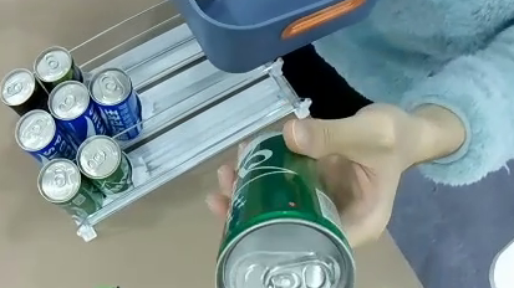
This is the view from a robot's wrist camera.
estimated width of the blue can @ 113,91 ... 2 in
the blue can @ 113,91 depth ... 20 in
